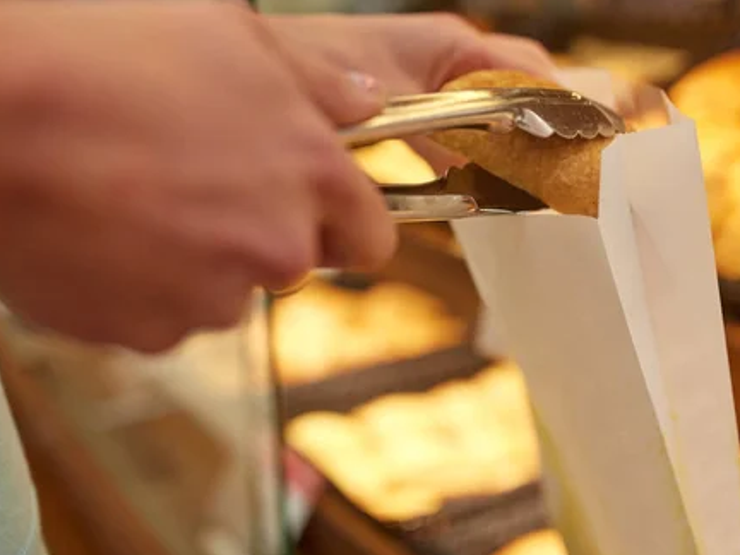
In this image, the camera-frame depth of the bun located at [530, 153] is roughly 24.1 in.
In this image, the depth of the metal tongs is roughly 22.1 in.
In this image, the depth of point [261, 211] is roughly 18.5 in.
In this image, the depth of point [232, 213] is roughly 18.4 in.
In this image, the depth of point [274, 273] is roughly 18.7 in.
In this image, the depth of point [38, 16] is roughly 18.1 in.
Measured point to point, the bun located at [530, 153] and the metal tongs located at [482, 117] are 2.2 in apart.
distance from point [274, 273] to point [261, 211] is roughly 0.8 in
